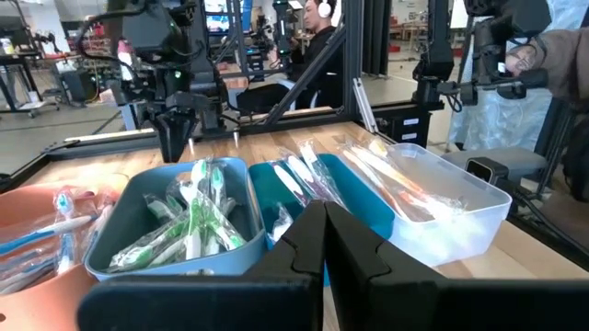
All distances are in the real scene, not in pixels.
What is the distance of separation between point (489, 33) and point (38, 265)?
678 mm

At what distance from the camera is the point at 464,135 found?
2.64 m

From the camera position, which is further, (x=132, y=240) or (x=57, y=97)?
(x=57, y=97)

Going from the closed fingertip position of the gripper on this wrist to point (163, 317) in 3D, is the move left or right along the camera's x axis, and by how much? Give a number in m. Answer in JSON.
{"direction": "left", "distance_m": 0.026}

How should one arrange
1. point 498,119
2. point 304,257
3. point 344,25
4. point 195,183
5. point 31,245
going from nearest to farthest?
point 304,257
point 31,245
point 195,183
point 344,25
point 498,119

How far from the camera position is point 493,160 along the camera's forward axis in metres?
0.44

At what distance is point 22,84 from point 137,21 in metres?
5.73

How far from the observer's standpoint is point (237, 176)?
0.41 m

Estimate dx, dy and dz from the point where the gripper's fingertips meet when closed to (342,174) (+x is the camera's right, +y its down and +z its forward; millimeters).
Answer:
(52, -11, 294)

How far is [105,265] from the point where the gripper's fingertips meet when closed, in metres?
0.23

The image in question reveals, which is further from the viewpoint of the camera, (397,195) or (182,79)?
(182,79)

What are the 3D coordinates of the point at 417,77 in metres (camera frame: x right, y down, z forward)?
(0.354, -0.266, 0.868)

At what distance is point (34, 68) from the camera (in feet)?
14.55

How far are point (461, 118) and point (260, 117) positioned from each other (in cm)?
241.7

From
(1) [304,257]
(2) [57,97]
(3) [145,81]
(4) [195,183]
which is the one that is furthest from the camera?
(2) [57,97]

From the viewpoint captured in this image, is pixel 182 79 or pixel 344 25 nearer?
pixel 182 79

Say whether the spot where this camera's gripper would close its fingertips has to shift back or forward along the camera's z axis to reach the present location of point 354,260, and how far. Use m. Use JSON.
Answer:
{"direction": "back", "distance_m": 0.043}

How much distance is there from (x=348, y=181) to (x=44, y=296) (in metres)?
0.32

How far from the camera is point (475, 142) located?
2.38m

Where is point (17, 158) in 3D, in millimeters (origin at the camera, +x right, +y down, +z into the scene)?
(-2908, -104, 3071)

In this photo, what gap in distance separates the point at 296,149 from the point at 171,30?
1.105ft

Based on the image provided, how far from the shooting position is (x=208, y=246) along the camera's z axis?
30.3 cm

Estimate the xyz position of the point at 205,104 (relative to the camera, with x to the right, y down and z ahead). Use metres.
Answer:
(-0.138, -0.098, 0.453)

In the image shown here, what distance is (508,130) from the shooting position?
7.008 feet

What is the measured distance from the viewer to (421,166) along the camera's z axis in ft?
1.44

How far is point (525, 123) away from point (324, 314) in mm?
2427

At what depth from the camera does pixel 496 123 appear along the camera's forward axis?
7.102ft
